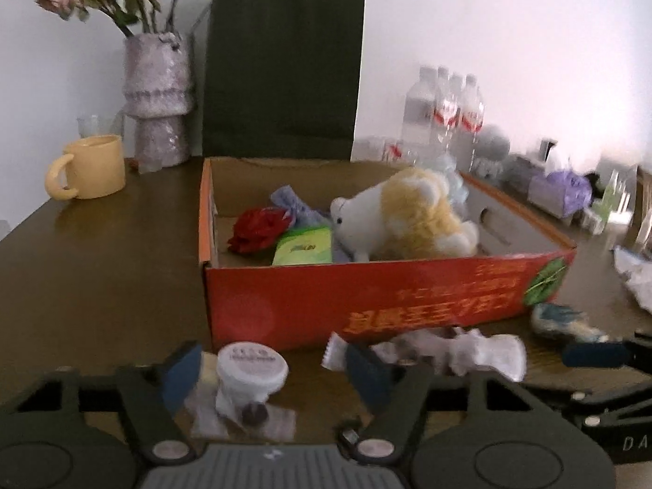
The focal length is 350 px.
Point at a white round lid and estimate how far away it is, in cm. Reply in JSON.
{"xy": [246, 367], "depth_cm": 18.9}
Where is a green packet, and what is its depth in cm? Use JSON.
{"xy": [301, 246], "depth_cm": 29.7}
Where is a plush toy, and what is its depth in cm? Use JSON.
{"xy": [400, 218], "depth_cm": 27.4}
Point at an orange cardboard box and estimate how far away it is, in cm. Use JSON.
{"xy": [280, 307], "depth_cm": 20.4}
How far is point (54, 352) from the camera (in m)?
0.213
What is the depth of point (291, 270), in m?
0.190
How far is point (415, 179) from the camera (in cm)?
26.0
